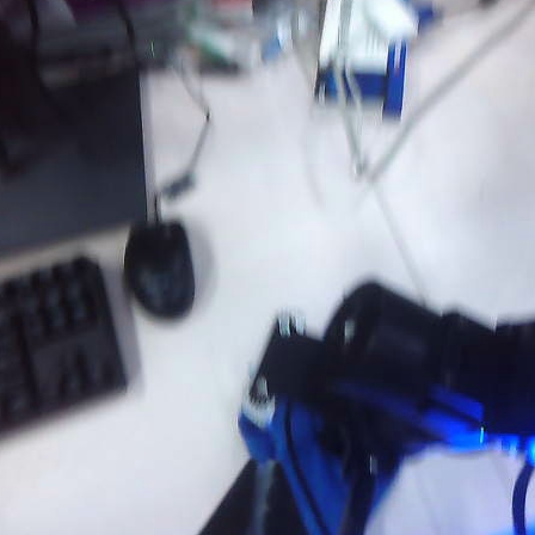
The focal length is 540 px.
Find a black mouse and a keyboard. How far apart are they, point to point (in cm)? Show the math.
Black mouse: pixel (160, 271), depth ≈ 49.8 cm
Keyboard: pixel (14, 351), depth ≈ 47.1 cm
Difference across the image ≈ 13.6 cm
Depth difference = 49.8 − 47.1 = 2.7 cm
Straight-line distance = √(difference across the image² + depth difference²) = √(13.6² + 2.7²) = 13.9 cm
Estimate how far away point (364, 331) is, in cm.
26.6
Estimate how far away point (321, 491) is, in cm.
38.4
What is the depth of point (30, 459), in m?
0.47
